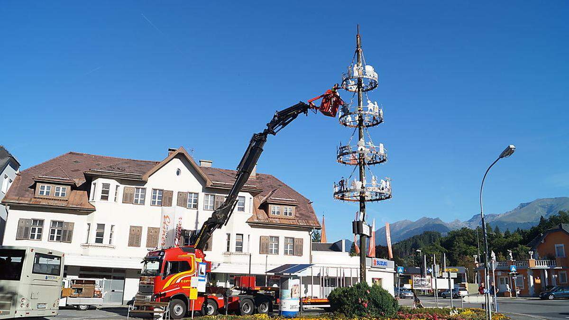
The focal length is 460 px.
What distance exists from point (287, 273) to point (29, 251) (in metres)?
12.0

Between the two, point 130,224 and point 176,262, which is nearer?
point 176,262

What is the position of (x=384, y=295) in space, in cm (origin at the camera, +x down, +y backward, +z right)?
(684, -2334, 506)

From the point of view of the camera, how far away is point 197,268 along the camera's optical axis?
2406cm

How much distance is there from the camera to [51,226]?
112ft

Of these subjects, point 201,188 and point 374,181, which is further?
point 201,188

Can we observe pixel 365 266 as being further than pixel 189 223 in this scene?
No

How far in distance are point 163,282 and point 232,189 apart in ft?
22.0

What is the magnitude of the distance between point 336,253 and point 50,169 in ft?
84.4

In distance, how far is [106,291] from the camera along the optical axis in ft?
112

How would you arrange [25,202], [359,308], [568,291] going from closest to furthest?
[359,308], [25,202], [568,291]

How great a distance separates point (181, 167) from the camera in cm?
3816

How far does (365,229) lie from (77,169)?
25756 millimetres

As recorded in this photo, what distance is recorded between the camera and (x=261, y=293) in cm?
2680

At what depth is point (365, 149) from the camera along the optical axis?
27.2 metres

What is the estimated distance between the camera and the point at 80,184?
36.5m

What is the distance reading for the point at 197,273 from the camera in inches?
942

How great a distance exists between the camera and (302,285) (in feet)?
130

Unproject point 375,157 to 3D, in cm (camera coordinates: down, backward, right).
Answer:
(-17, -2766, 545)

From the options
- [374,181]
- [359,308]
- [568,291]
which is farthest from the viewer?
[568,291]

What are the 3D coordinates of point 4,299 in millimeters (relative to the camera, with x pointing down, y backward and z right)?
(5104, -16875, -10269)

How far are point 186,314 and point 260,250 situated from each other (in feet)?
50.2

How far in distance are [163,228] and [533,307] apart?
28425 millimetres
